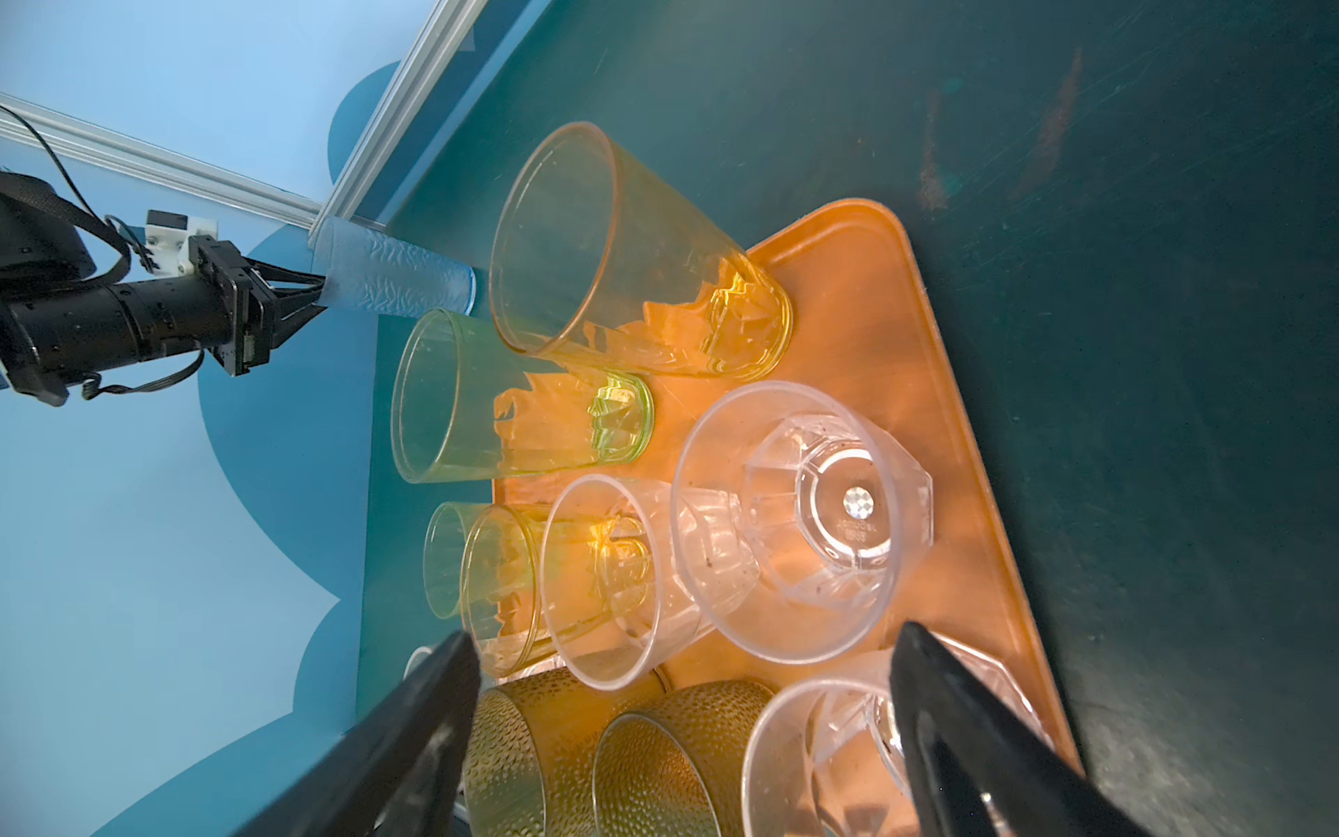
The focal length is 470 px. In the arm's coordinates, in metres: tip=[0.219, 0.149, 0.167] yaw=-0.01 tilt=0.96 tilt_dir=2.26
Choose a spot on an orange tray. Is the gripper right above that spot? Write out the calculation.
Orange tray: at (867, 347)
Spot straight below the gripper: (907, 563)
Error right in the image ≈ -0.010 m
Error up in the image ≈ 0.095 m
Image right, in the arm's axes = (cos(yaw), sin(yaw)) = (cos(-0.01), sin(-0.01)) = (1.000, -0.010)
Image up, in the arm's axes = (-sin(yaw), cos(yaw)) = (0.010, 1.000)
Move = error right · image right + error up · image up = -0.010 · (1.000, -0.010) + 0.095 · (0.010, 1.000) = (-0.009, 0.095) m
Target = tip + move = (0.219, 0.149) + (-0.009, 0.095) = (0.210, 0.244) m
Distance to move = √((-0.009)² + 0.095²) = 0.095 m
Lined up (within 0.02 m)? 0.095 ≥ 0.02, so no
